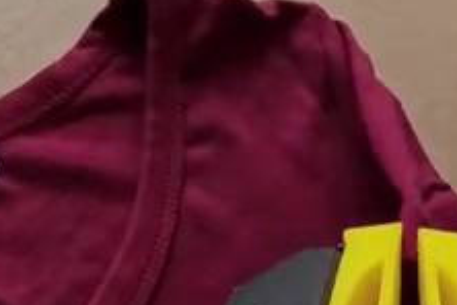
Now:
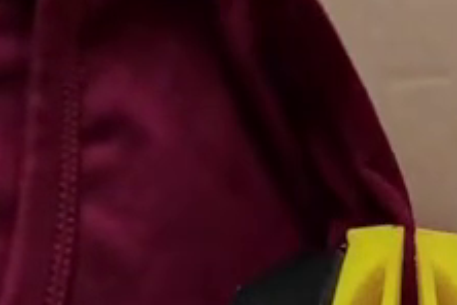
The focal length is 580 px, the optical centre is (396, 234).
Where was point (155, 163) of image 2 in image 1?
[243, 159]
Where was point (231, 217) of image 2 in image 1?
[305, 197]
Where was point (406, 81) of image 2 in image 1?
out of view
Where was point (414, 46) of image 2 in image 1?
out of view
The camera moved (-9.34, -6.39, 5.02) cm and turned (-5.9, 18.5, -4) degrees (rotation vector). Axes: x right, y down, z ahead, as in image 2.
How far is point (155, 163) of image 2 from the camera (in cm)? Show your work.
In image 1: (243, 159)
Lens distortion: too large to triangulate
Depth by eye ≈ 27.6 cm
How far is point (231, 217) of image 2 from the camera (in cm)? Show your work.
In image 1: (305, 197)
Lens distortion: small
Without the rotation = (305, 197) rotated by (5.9, -18.5, 4) degrees = (98, 114)
Parallax in x = 98 - 231 = -133 px
Pixels from centre = 98 - 396 = -298 px
Depth = (focal length · move right - pixels from centre · move ahead) / parallax = (580 · (-9.34) - (-298) · 5.02) / (-133) = (-5417.2 - (-1495.96)) / (-133) = -3921.24 / (-133) = 29.5 cm
